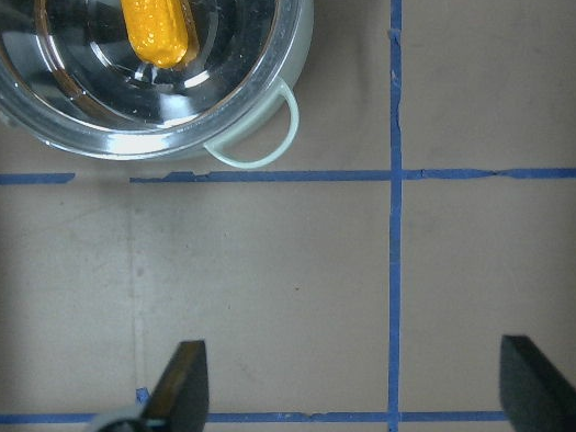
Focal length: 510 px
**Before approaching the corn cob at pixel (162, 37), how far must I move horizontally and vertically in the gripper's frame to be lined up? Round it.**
You'd move 0.13 m left and 0.14 m up.

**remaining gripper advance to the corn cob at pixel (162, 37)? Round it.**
About 0.23 m, forward only.

